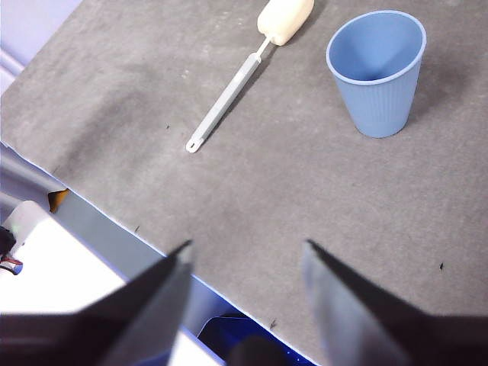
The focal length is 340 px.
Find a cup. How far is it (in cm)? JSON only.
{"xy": [379, 72], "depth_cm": 36.9}
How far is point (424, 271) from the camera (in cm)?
30.6
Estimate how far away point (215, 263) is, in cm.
38.8
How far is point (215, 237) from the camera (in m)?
0.40
